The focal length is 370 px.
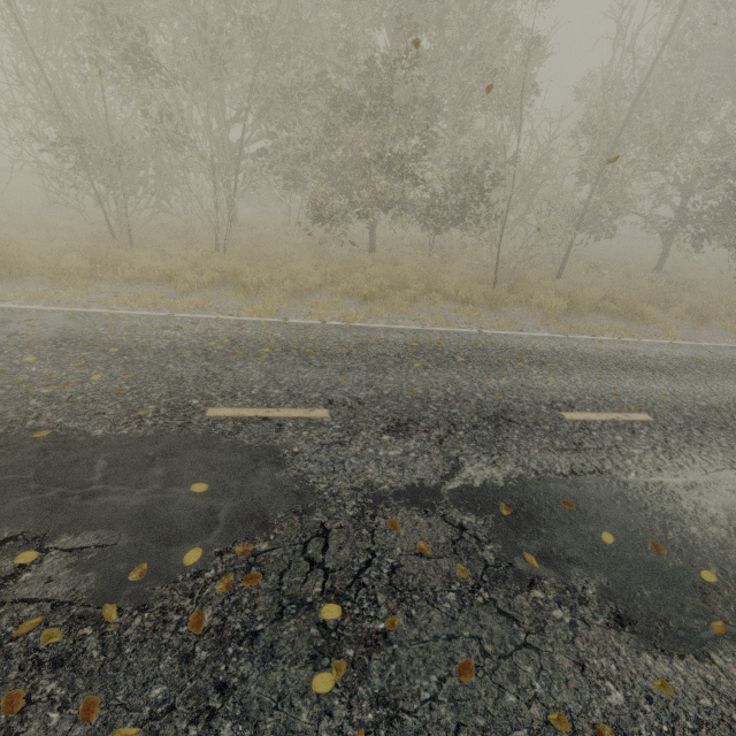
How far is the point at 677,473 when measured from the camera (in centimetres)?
457

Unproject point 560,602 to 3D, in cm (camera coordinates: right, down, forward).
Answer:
(157, 190, 299)

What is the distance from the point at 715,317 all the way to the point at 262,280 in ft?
51.7

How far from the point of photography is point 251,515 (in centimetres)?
334

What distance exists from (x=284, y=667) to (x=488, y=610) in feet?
5.10

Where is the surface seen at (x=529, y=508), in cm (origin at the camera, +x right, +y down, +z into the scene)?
(167, 145, 380)

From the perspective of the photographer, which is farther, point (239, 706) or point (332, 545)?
point (332, 545)

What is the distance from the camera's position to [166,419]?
14.3ft

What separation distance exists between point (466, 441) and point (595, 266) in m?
17.0

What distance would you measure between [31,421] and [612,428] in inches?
290

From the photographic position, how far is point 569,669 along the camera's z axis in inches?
102

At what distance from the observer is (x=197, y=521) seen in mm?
3229

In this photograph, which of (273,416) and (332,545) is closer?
(332,545)

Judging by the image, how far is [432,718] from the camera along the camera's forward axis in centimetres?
228

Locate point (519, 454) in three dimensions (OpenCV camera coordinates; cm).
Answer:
(186, 107, 454)

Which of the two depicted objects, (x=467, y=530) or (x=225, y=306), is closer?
(x=467, y=530)

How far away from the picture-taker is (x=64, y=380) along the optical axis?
485 centimetres

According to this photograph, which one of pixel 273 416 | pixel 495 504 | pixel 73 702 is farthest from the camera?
pixel 273 416

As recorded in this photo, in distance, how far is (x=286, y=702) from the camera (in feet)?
7.41

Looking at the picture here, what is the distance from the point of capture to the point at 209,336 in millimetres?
6645

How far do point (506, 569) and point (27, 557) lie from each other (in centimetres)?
382

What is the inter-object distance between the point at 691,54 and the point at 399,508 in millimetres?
20887

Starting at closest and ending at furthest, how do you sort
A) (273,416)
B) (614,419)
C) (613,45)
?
(273,416), (614,419), (613,45)
